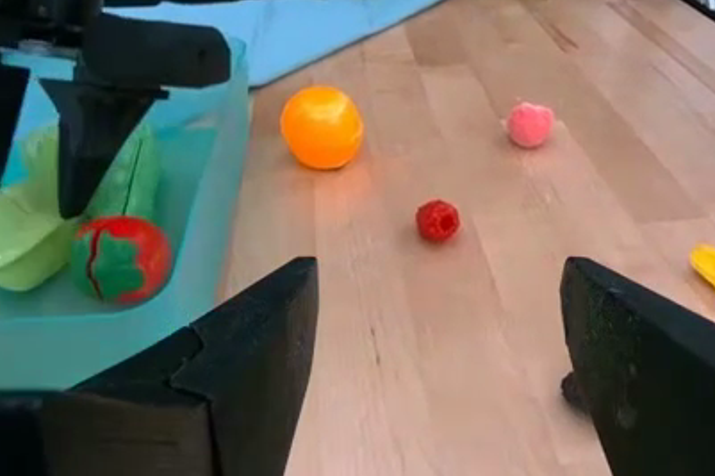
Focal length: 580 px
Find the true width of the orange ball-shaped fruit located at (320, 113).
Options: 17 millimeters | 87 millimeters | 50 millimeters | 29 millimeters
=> 50 millimeters
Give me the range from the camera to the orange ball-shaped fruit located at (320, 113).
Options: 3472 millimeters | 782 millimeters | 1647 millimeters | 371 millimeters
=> 371 millimeters
